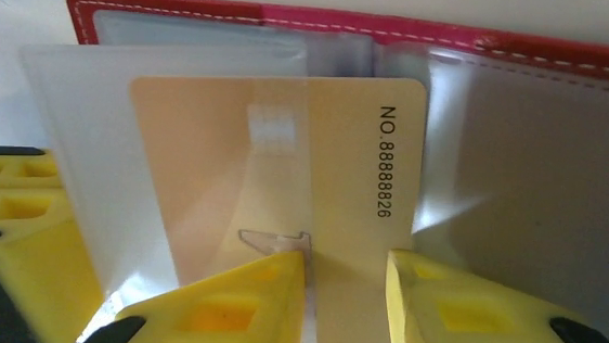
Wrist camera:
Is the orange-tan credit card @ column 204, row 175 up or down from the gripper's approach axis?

up

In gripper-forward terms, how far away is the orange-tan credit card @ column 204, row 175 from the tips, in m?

0.008 m

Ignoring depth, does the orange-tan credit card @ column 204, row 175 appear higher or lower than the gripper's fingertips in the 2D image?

higher

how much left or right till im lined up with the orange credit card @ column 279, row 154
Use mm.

14 mm to the left

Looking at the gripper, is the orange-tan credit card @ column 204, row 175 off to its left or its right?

left

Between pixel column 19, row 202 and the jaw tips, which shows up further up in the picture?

pixel column 19, row 202

